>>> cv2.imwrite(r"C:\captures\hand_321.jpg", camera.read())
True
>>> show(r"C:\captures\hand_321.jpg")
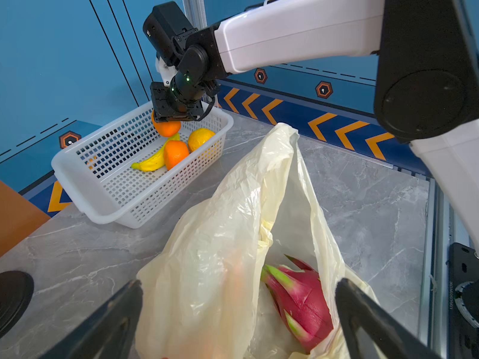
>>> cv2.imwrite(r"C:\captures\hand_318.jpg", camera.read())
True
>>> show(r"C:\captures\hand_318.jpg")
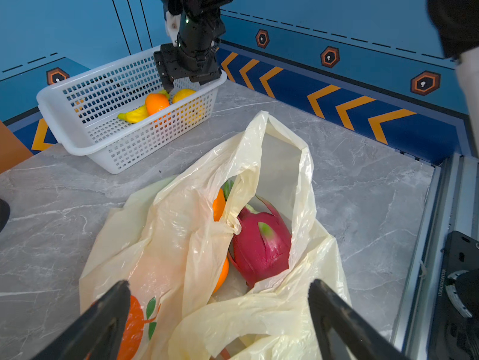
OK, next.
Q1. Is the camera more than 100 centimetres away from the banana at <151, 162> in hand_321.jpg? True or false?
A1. false

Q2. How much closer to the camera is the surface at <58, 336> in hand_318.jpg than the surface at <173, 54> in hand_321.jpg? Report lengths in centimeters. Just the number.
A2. 25.8

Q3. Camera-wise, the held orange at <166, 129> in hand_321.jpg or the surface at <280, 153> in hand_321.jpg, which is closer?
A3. surface at <280, 153> in hand_321.jpg

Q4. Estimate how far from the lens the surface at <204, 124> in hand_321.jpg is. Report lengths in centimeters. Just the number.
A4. 55.8

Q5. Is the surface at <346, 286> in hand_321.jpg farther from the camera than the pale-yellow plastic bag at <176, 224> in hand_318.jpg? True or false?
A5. false

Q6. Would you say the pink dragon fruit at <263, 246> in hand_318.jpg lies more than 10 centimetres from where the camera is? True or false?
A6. true

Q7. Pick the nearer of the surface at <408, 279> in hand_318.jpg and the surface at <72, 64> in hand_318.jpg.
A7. surface at <408, 279> in hand_318.jpg

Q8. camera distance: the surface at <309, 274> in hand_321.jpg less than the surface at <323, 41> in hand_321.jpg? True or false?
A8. false

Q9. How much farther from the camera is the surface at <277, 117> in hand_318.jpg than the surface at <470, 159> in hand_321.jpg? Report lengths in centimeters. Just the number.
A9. 37.1

